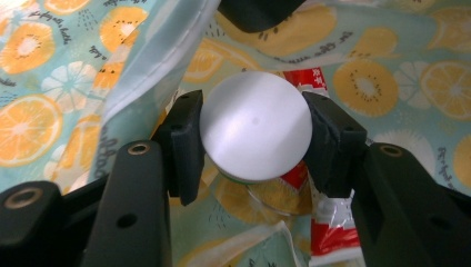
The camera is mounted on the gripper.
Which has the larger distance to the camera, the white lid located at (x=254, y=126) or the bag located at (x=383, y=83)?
The bag

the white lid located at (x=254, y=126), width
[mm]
About 39 millimetres

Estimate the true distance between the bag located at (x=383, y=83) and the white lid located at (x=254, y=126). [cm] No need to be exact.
About 15 centimetres

